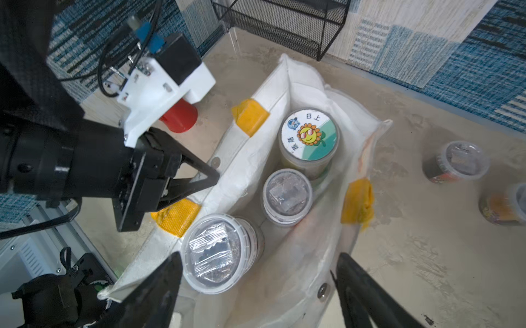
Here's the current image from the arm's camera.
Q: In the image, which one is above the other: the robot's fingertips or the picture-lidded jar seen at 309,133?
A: The picture-lidded jar seen at 309,133 appears above the robot's fingertips in the image.
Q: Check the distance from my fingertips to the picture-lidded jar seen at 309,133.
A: I'd put it at 0.199 metres.
